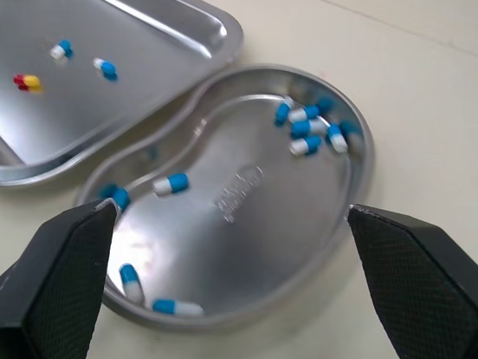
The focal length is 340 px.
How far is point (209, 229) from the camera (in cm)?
17.9
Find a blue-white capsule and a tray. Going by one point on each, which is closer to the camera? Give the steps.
Blue-white capsule: pixel (307, 113), depth ≈ 21.5 cm
Tray: pixel (230, 244), depth ≈ 17.3 cm
Depths: 17.3 < 21.5
Answer: tray
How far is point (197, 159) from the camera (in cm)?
20.6
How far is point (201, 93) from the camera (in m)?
0.20
